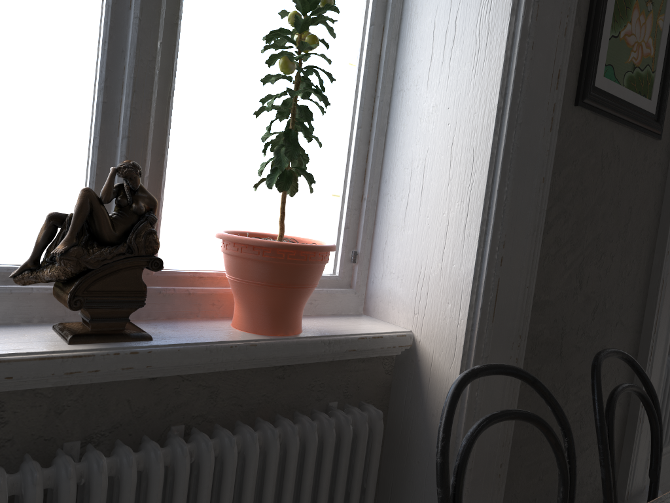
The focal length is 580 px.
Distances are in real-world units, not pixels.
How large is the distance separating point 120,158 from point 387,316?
77 cm

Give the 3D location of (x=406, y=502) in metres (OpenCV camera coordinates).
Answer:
(0.12, 0.64, 1.48)

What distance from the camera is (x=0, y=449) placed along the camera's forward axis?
0.96 metres

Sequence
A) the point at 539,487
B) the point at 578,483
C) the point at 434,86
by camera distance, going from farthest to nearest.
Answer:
the point at 578,483 → the point at 539,487 → the point at 434,86

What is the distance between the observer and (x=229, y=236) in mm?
1196

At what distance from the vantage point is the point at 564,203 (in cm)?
156

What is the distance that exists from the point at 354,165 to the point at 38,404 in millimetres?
945

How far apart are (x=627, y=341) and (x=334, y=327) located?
1.09 metres

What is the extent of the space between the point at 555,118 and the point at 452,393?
75cm

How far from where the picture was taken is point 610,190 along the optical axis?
67.6 inches

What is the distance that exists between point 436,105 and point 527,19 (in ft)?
0.94

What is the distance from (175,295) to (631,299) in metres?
1.44

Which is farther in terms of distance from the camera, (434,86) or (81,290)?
(434,86)

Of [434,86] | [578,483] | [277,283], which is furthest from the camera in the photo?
[578,483]

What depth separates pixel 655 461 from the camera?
157 centimetres

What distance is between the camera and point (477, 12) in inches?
54.4

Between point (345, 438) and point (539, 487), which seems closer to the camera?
point (345, 438)

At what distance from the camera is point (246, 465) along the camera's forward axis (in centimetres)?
116

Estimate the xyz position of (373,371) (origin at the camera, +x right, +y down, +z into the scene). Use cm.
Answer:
(4, 31, 149)

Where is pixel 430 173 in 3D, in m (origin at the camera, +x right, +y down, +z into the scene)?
(0.18, -0.20, 1.47)

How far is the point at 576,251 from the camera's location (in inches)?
64.4

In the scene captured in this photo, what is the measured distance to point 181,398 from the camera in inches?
45.5

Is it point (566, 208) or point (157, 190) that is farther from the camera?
point (566, 208)
